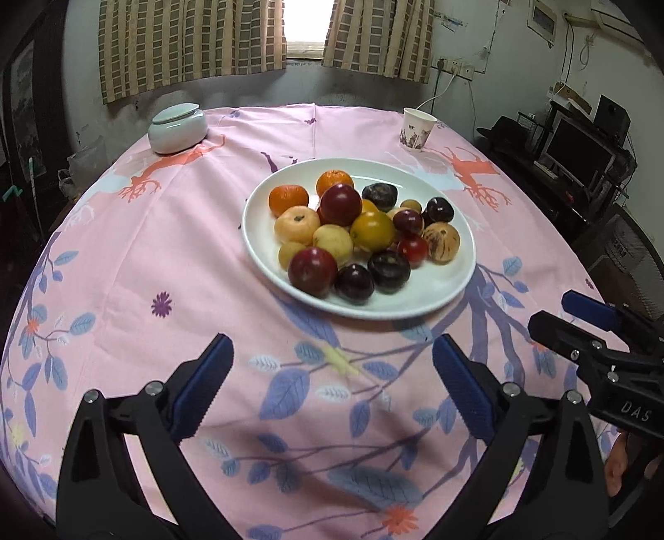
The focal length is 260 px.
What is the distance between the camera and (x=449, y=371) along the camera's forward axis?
0.094 meters

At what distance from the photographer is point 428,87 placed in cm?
95.0

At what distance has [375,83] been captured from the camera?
939 mm

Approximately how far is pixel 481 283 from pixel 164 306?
13.18 inches

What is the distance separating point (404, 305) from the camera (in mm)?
222

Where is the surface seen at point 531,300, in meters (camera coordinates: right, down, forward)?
(0.249, 0.040, 0.246)

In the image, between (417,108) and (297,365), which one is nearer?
(297,365)

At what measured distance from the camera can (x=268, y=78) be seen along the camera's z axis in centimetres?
87.2

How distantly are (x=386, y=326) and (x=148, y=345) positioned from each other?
0.213 m

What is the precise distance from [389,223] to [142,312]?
253 mm

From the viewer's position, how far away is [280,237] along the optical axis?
245 mm

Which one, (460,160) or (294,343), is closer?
(294,343)

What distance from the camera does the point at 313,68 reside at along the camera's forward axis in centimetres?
86.5

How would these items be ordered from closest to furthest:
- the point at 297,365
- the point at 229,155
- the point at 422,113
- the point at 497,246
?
the point at 297,365 < the point at 497,246 < the point at 229,155 < the point at 422,113

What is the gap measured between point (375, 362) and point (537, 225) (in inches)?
15.20

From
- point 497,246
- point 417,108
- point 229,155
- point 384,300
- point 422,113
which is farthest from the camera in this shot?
point 417,108

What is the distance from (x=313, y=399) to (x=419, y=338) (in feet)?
0.345

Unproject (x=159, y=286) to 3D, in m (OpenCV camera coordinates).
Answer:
(-0.175, 0.018, 0.217)

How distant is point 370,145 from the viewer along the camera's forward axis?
0.471 m

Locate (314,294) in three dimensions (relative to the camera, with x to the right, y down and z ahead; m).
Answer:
(-0.014, 0.019, 0.201)

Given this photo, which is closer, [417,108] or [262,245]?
[262,245]

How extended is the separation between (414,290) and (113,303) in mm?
310

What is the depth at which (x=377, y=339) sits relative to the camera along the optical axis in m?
0.208
